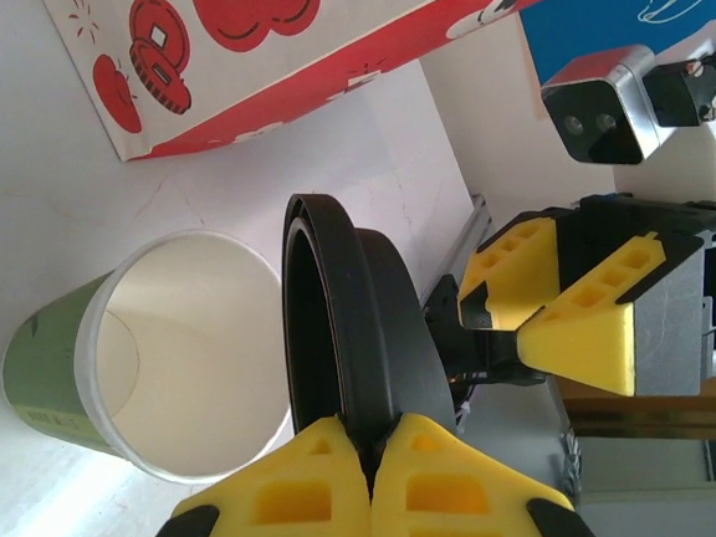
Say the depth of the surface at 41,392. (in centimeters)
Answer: 17.6 cm
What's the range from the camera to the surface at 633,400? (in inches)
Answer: 51.4 in
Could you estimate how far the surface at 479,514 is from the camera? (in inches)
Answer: 2.6 in
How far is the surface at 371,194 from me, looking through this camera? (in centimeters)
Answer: 48.4 cm
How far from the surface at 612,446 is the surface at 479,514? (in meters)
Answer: 2.507 m
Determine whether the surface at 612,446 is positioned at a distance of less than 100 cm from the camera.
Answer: nope
